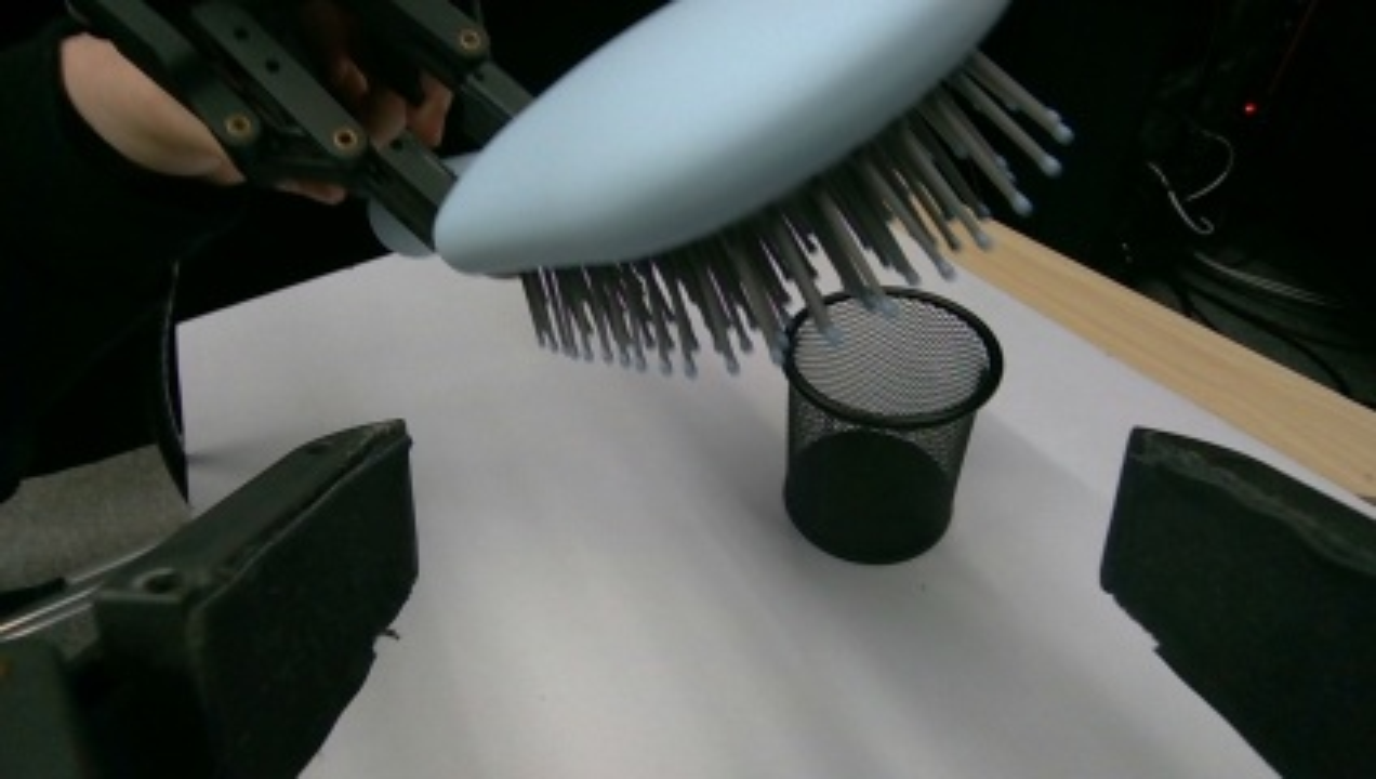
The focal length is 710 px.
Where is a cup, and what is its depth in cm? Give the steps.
Location: (897, 381)
Edge pixels: (894, 290), (894, 559)
Size in the image = 559 − 290 = 269 px
Physical size ≈ 12.4 cm
Depth = focal length × physical size / size in the image = 710 × 12.4 / 269 = 32.7 cm
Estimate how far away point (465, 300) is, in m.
0.519
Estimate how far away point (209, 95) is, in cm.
15.7
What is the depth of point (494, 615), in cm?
32.8
